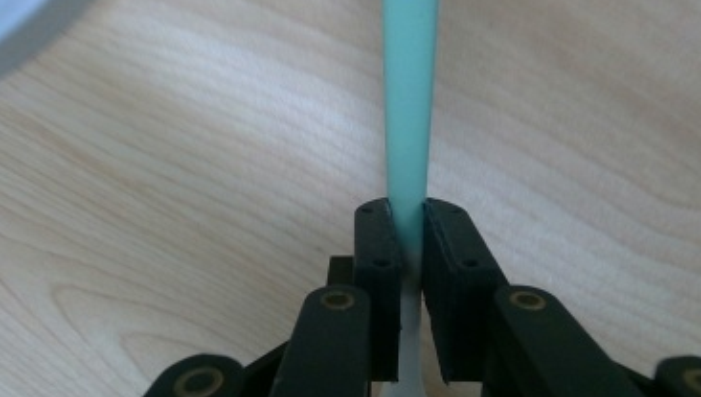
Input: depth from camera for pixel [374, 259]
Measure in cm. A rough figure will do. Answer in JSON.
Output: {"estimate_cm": 8}
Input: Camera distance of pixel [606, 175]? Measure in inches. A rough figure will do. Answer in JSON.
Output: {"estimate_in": 5}
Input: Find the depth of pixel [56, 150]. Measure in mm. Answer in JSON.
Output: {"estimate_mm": 146}
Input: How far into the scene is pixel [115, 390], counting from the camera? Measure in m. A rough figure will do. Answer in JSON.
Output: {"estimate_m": 0.14}
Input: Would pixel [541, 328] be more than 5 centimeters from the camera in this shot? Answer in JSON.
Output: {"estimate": true}
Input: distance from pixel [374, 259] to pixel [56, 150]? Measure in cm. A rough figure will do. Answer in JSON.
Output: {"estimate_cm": 13}
